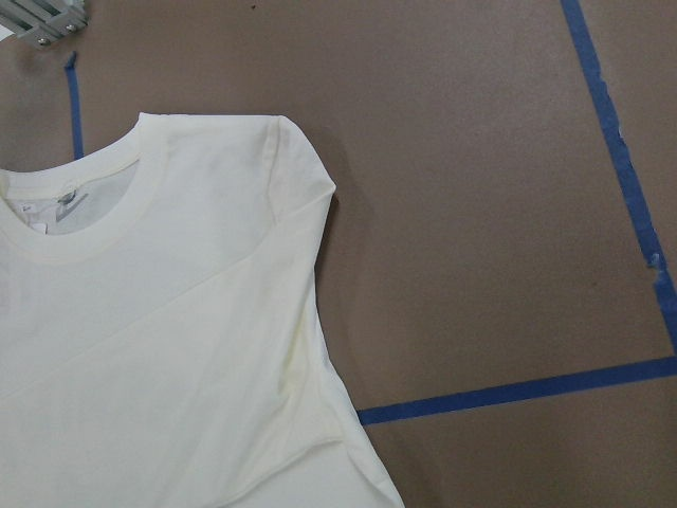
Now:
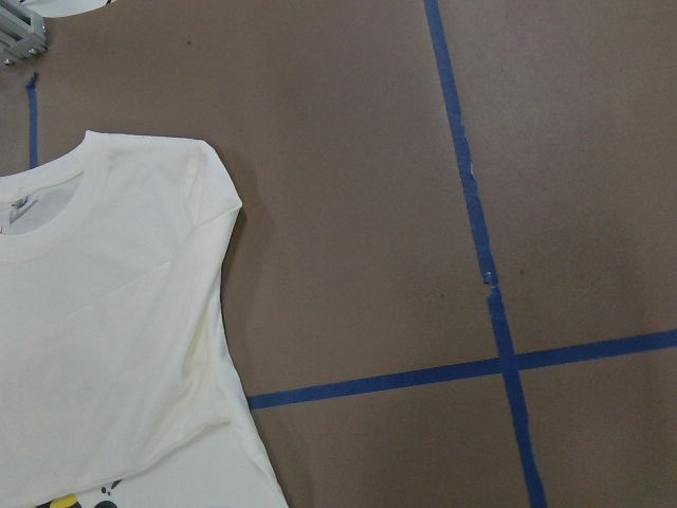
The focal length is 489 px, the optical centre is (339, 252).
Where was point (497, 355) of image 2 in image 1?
[672, 353]
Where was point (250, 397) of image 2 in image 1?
[360, 411]
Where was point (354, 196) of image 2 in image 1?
[473, 171]
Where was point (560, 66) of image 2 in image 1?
out of view
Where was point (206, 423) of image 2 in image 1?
[311, 443]
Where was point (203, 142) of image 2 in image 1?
[283, 118]
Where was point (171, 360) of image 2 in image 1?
[263, 370]
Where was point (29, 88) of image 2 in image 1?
[68, 69]
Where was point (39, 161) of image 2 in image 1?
[86, 150]
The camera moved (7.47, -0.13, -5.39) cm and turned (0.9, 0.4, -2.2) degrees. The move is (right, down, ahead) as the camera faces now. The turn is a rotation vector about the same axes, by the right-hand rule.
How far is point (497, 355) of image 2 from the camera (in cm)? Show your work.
Match in image 1: (672, 353)
Lens distortion: small
Without the rotation = (672, 353) rotated by (-0.9, -0.4, 2.2) degrees = (664, 373)
Disparity in x = 664 − 497 = 167 px
Pixels from centre = 664 − 339 = 325 px
Depth = (focal length × move right − pixels from centre × move ahead) / disparity = (489 × 7.47 − 325 × (-5.39)) / 167 = (3652.83 − (-1751.75)) / 167 = 5404.58 / 167 = 32.4 cm
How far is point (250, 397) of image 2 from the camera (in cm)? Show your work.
Match in image 1: (360, 411)
Lens distortion: small
Without the rotation = (360, 411) rotated by (-0.9, -0.4, 2.2) degrees = (350, 420)
Disparity in x = 350 − 250 = 100 px
Pixels from centre = 350 − 339 = 11 px
Depth = (focal length × move right − pixels from centre × move ahead) / disparity = (489 × 7.47 − 11 × (-5.39)) / 100 = (3652.83 − (-59.29)) / 100 = 3712.12 / 100 = 37.1 cm
